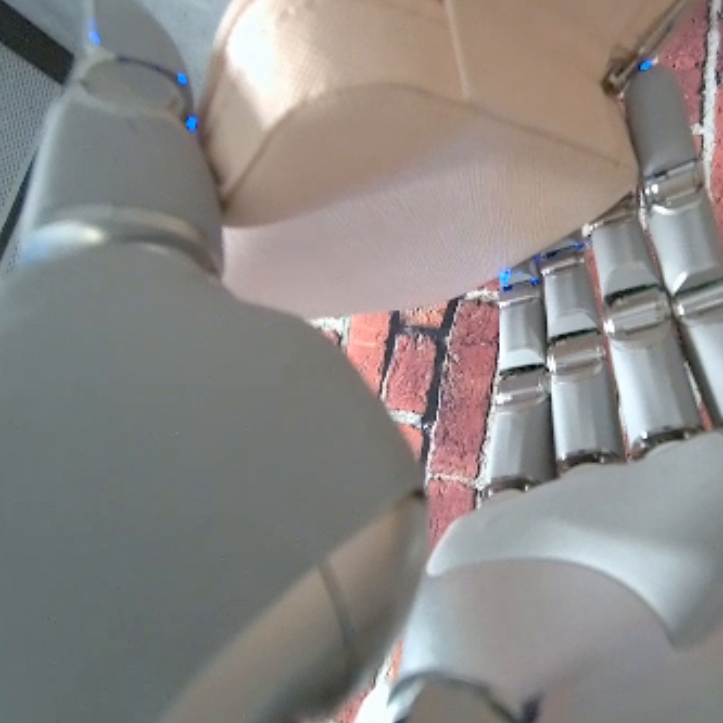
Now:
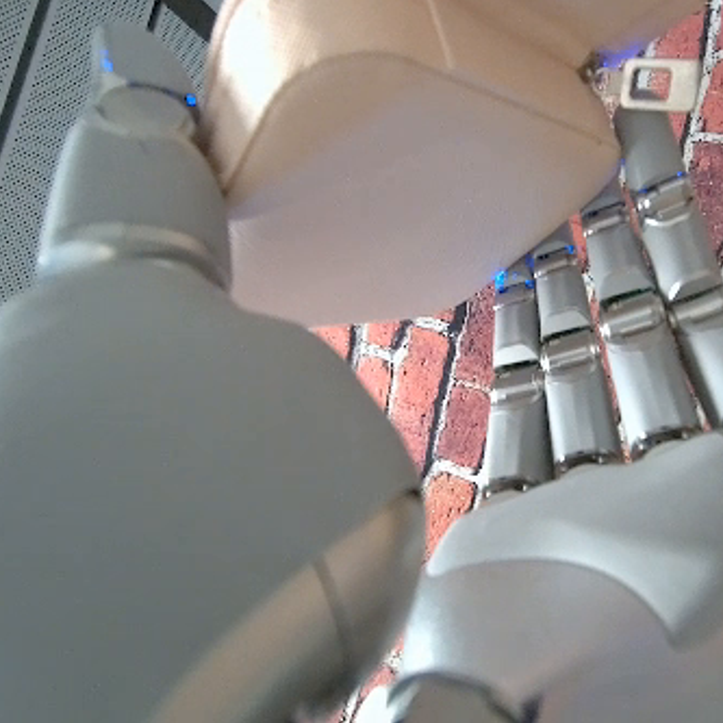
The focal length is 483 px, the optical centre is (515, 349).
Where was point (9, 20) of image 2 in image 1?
[2, 179]
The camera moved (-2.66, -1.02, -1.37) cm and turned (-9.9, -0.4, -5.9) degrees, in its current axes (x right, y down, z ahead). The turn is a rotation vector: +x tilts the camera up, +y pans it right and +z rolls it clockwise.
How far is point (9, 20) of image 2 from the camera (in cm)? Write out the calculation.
Same point in image 1: (2, 179)
Lens distortion: small, but non-square pixels can throw off triangulation
Depth ~ 95.9 cm
